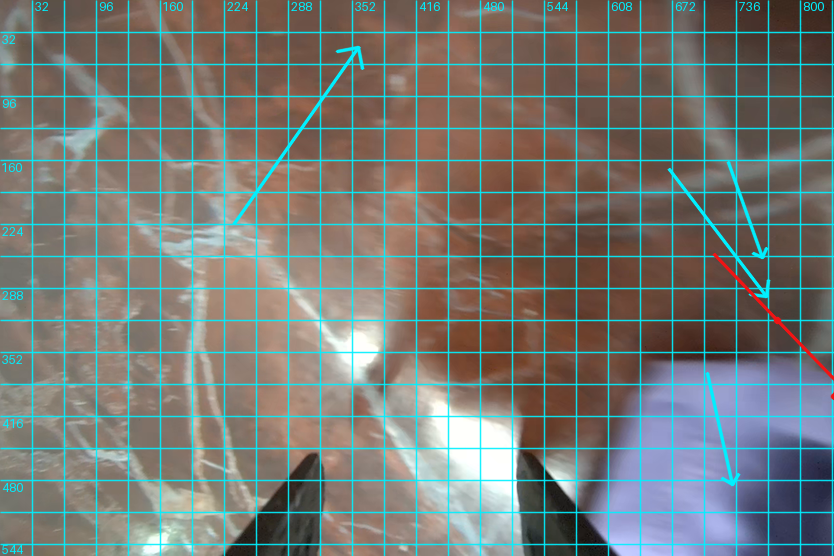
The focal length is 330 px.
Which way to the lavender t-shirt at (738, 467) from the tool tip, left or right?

right

